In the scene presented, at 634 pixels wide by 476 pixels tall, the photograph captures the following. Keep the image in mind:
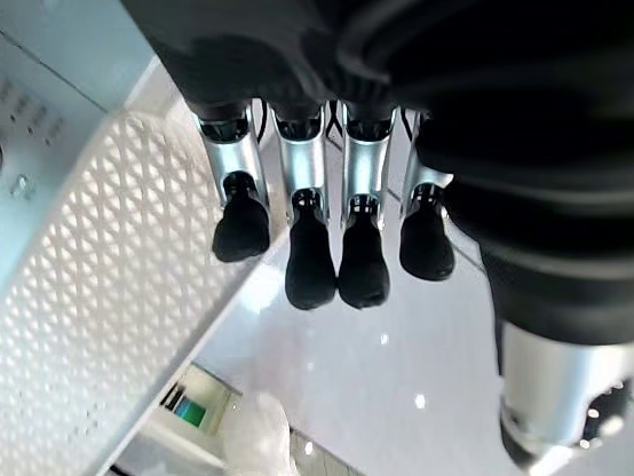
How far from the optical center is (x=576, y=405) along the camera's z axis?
0.07 metres

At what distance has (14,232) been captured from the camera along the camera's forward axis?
292 mm

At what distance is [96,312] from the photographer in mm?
302

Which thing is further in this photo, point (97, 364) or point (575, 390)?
point (97, 364)

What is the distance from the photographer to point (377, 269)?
0.407 ft

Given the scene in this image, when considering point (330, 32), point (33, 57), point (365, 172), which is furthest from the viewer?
point (33, 57)

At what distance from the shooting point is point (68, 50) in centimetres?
27.1

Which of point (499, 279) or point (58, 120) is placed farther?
point (58, 120)

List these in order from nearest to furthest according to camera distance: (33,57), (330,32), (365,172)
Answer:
(330,32) < (365,172) < (33,57)

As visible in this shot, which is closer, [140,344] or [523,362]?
[523,362]

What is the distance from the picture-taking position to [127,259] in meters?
0.29

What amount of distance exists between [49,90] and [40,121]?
0.02 m

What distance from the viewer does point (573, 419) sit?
0.231 ft

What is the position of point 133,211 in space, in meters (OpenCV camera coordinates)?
(-0.141, -0.020, 0.287)

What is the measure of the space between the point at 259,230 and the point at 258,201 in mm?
12

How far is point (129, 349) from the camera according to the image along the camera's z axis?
1.023ft

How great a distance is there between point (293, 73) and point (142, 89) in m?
0.24

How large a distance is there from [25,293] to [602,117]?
0.38 metres

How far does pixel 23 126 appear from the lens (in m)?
0.28

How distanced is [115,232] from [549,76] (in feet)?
1.00

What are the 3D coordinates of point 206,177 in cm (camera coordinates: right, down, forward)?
(-8.3, -4.5, 28.0)

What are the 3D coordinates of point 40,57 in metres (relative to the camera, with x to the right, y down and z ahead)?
(-0.196, -0.128, 0.271)

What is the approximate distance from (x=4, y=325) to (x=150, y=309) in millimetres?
122
